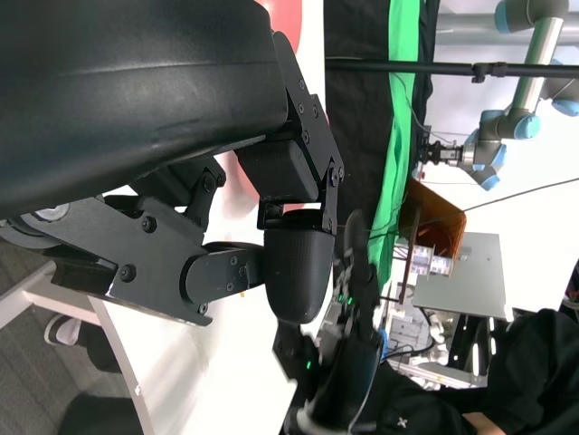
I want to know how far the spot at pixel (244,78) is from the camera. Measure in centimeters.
7.9

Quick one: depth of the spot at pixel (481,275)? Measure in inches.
59.7

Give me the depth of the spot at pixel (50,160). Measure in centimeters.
5.6

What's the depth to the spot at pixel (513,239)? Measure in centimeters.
207.3

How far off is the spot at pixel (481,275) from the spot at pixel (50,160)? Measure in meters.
1.702

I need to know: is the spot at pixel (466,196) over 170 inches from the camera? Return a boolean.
False

